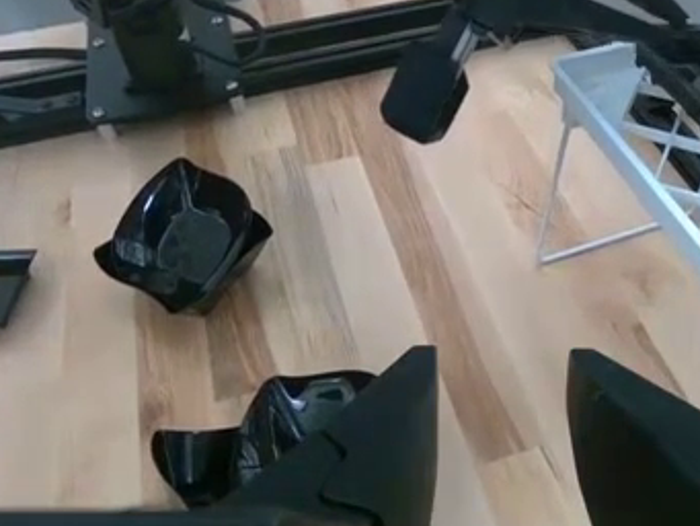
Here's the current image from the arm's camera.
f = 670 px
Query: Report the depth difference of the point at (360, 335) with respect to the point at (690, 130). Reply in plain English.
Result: The additional distance from the camera to the point at (360, 335), beyond the point at (690, 130), is 117 mm.
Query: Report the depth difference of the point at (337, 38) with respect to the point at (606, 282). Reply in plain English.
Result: The additional distance from the camera to the point at (337, 38), beyond the point at (606, 282), is 195 mm.
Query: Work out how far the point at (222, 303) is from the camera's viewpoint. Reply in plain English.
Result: The camera sees the point at (222, 303) at a depth of 455 mm.
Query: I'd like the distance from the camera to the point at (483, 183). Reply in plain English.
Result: Along the camera's viewing axis, the point at (483, 183) is 499 mm out.
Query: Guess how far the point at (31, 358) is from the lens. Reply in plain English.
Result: From where the picture was taken, the point at (31, 358) is about 443 mm away.
